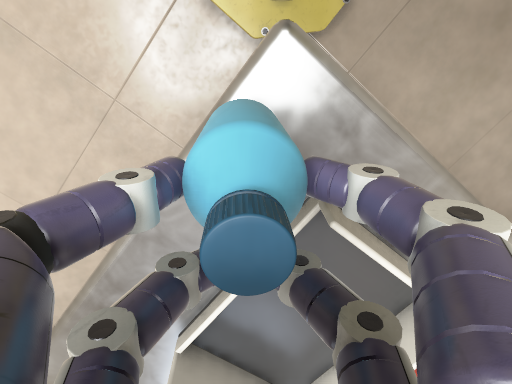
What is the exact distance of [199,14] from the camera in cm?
100.4

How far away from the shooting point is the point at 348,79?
0.30 m

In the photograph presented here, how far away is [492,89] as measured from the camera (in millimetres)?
1143

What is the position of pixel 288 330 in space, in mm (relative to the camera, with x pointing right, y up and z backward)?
(45, -191, -417)

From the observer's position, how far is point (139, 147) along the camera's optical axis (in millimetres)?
1172

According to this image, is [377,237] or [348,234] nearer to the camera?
[348,234]

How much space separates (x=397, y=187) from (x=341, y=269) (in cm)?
26.5

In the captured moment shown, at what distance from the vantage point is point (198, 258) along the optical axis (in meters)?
0.19

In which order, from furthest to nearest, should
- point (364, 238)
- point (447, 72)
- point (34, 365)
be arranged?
1. point (447, 72)
2. point (364, 238)
3. point (34, 365)

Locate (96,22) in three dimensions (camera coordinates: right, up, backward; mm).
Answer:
(-527, 560, -1000)

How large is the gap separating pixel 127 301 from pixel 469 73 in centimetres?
137.8

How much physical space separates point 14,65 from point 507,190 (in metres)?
1.99

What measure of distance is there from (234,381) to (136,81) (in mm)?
1011

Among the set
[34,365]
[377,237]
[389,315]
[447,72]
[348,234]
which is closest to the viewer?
[34,365]

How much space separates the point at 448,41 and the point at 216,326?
1218 mm

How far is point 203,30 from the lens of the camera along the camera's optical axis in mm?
1023

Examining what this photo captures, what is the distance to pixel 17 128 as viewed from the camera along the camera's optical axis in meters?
1.12

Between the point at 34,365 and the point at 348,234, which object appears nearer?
the point at 34,365

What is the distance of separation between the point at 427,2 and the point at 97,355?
130.8 centimetres

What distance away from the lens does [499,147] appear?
1237mm

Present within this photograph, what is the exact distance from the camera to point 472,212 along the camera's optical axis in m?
0.11

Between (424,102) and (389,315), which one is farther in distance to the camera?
(424,102)

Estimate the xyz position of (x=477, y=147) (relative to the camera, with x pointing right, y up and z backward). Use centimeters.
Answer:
(90.2, 18.1, -123.3)
